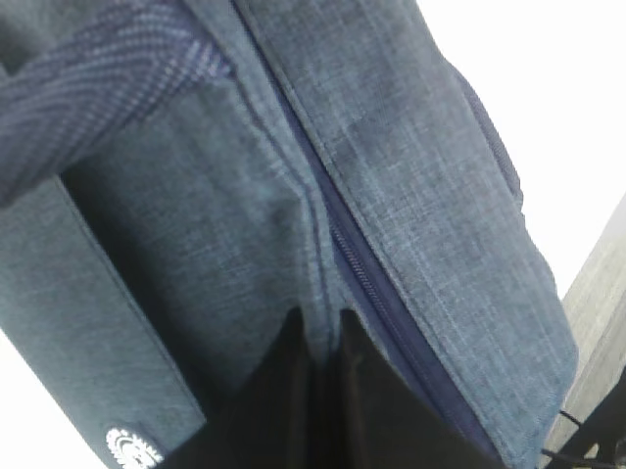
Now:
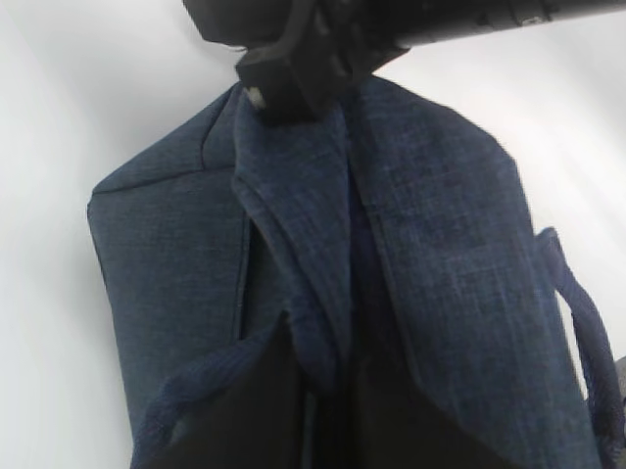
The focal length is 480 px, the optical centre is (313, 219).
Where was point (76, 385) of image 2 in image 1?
out of view
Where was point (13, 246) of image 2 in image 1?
out of view
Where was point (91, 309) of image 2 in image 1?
out of view
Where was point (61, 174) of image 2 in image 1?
out of view
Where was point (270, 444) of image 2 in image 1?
on the gripper
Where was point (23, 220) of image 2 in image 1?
out of view
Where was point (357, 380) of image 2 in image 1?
on the gripper
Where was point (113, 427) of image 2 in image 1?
out of view
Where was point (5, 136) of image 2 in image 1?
out of view
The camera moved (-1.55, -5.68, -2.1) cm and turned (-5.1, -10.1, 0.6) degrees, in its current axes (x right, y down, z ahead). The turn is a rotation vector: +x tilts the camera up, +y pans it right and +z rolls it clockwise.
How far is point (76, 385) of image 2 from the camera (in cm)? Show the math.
In image 1: out of view, so can't triangulate
Estimated depth ≈ 25.8 cm
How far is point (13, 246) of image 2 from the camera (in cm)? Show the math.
In image 1: out of view, so can't triangulate
Estimated depth ≈ 24.8 cm
